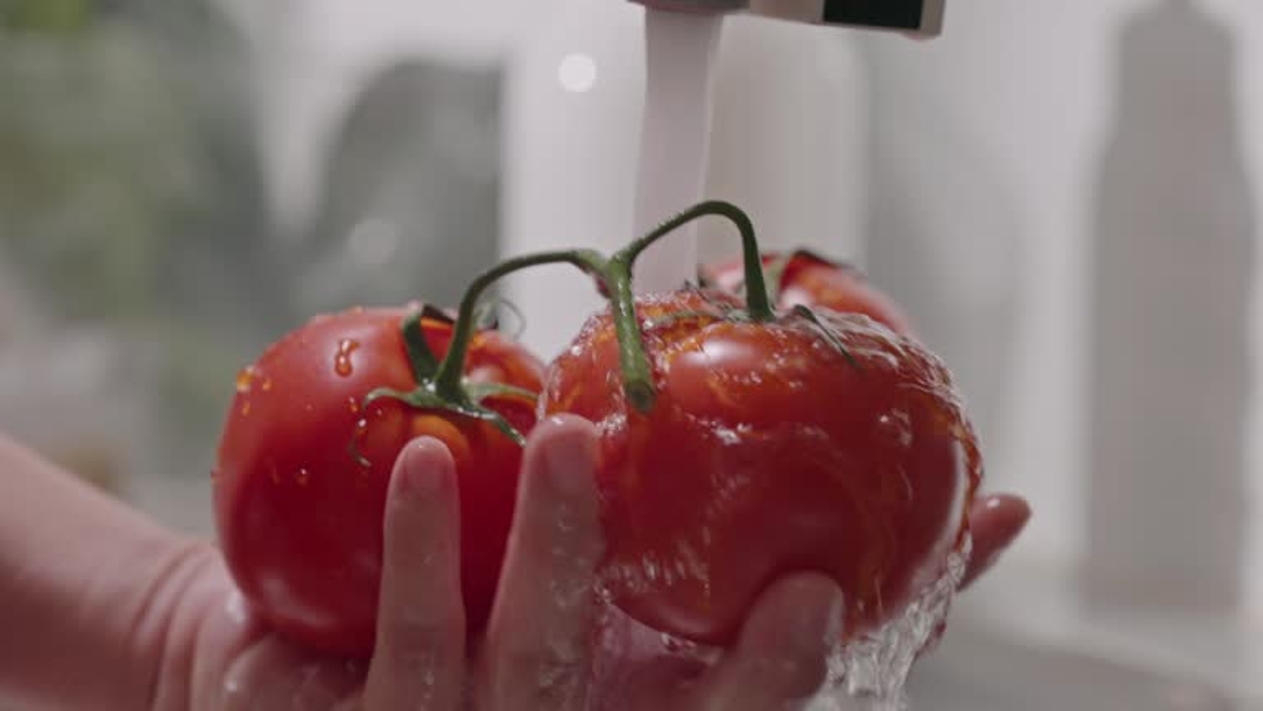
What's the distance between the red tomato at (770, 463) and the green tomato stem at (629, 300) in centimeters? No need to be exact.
The vector from the red tomato at (770, 463) to the green tomato stem at (629, 300) has a length of 4 cm.
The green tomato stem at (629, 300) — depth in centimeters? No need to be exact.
The green tomato stem at (629, 300) lies at roughly 38 cm from the camera.
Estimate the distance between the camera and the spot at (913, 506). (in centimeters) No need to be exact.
The photo places the spot at (913, 506) at a depth of 38 cm.
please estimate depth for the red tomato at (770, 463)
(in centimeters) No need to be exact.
The depth of the red tomato at (770, 463) is 37 cm.
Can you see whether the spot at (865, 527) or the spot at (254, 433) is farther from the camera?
Seen from the camera, of the spot at (865, 527) and the spot at (254, 433) the further one is the spot at (254, 433).
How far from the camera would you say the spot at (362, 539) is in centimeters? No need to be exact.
The camera depth at the spot at (362, 539) is 43 cm.
